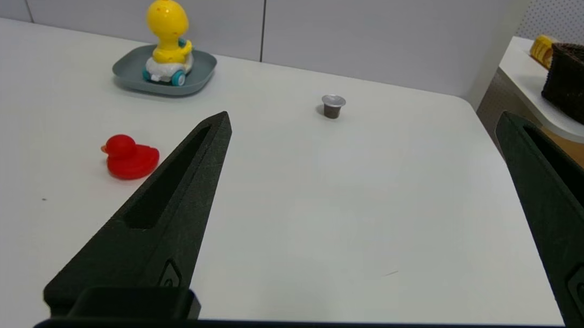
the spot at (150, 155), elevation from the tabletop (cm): 2
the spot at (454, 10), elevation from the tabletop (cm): 15
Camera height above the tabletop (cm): 28
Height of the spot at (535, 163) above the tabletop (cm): 23
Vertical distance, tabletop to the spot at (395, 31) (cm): 10
